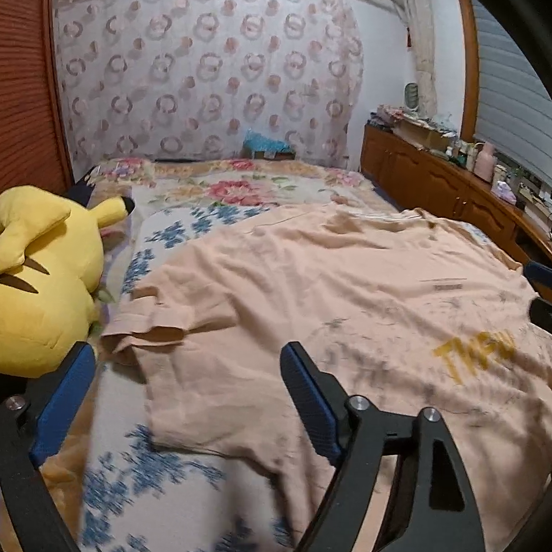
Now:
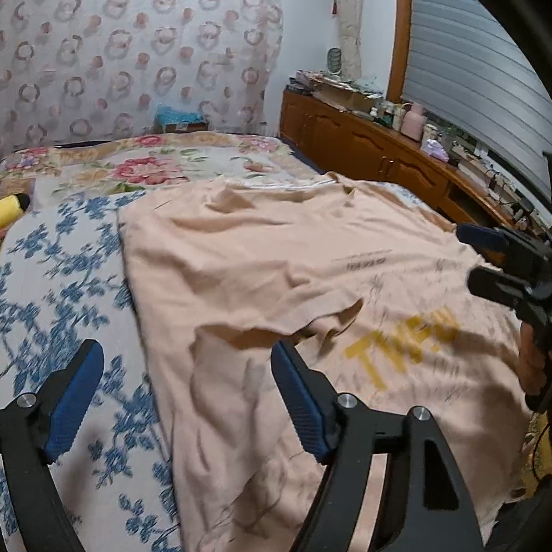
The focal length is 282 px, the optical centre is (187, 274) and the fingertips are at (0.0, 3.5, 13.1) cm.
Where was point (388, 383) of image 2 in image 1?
[463, 380]
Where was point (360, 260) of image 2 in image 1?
[443, 283]
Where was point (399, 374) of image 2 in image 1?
[470, 375]
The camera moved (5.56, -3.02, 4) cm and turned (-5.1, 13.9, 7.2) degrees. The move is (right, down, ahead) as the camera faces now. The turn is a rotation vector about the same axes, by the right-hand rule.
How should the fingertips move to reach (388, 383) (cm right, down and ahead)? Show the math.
Match in image 1: (463, 380)
Lens distortion: noticeable, but triangulation still works here
With the camera's turn undone = (463, 380) rotated by (5.1, -13.9, -7.2) degrees = (356, 312)
Shift in y = 312 - 383 = -71 px
Pixels from centre = 312 - 274 = 38 px
Depth = (focal length * move down - pixels from centre * move ahead) / shift = (282 * (-3.02) - 38 * 4) / (-71) = (-851.64 - 152) / (-71) = -1003.64 / (-71) = 14.1 cm
Right of the camera ~ 13.3 cm
Down from the camera ~ 7.3 cm
Offset = (right, down, depth) - fingertips = (13.3, 7.3, 14.1) - (0.0, 3.5, 13.1) = (13.3, 3.8, 1.0) cm
Between the fingers? no
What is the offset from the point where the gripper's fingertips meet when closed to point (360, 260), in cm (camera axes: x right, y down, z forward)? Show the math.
Match in image 1: (443, 283)
Lens distortion: too large to triangulate
Depth ~ 24.1 cm
Right of the camera ~ 17.1 cm
Down from the camera ~ -1.4 cm
Offset = (right, down, depth) - fingertips = (17.1, -1.4, 24.1) - (0.0, 3.5, 13.1) = (17.1, -4.9, 11.0) cm
Between the fingers? no
